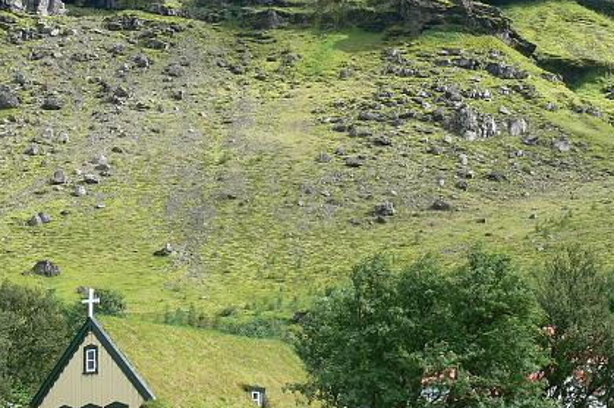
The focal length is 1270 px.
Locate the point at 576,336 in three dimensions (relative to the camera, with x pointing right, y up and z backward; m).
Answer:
(10.58, -5.19, -50.35)

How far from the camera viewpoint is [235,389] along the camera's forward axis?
56950 mm

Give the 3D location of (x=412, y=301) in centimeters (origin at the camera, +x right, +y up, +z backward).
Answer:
(377, -348, -4575)

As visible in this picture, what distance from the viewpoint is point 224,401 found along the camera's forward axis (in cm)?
5518

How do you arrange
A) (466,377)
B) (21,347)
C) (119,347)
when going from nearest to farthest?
(466,377) < (119,347) < (21,347)

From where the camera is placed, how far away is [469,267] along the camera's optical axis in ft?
152

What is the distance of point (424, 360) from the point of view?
1705 inches

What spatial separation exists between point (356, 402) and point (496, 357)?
5.11 m

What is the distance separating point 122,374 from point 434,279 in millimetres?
14545

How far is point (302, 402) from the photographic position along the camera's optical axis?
60.3 m

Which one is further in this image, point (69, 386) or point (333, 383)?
point (69, 386)

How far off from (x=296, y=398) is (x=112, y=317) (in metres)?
10.2

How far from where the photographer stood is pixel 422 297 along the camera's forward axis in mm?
45654

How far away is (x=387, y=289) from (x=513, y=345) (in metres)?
4.86

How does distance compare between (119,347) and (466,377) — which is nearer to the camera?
(466,377)

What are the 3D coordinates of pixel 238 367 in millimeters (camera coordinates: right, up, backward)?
(-3198, -7568, -59450)

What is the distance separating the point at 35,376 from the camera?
73847 mm

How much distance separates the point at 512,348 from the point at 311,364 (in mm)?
7896

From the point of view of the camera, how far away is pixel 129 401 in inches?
2055

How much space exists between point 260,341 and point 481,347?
22298 millimetres

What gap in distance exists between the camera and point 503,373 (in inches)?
1743

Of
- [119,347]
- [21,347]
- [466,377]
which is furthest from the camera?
[21,347]
